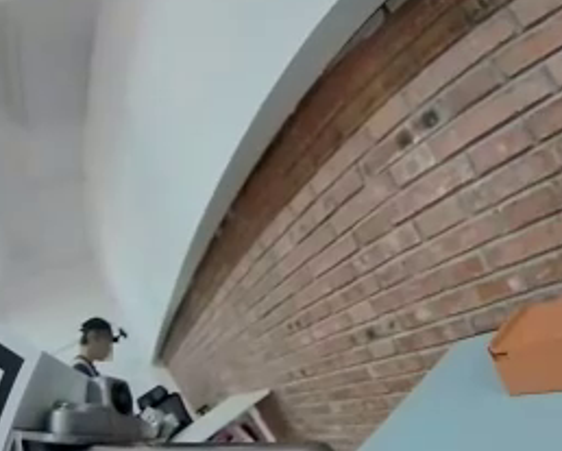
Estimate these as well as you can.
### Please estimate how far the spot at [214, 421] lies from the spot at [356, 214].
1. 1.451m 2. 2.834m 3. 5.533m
1

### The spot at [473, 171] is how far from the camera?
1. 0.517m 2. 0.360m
1

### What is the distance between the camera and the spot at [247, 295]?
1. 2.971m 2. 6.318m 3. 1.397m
3

